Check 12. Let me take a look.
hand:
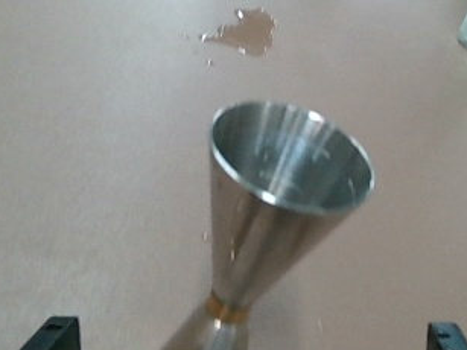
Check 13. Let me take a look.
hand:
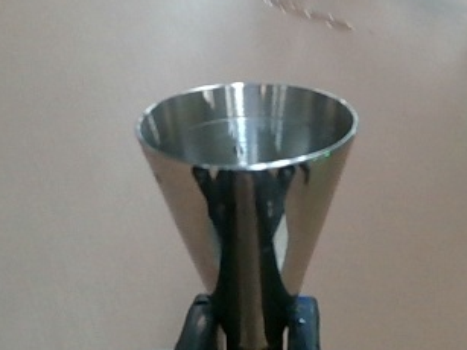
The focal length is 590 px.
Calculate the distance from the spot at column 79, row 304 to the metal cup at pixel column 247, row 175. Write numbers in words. twenty-two centimetres
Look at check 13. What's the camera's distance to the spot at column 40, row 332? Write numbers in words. twenty-eight centimetres
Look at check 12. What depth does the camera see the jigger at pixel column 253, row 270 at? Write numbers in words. seventeen centimetres
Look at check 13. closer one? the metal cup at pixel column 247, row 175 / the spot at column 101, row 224 the metal cup at pixel column 247, row 175
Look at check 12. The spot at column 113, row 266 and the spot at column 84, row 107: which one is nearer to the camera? the spot at column 113, row 266
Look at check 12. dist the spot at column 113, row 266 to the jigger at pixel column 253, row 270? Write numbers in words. twelve centimetres
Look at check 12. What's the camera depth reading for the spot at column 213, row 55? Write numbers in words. forty-six centimetres
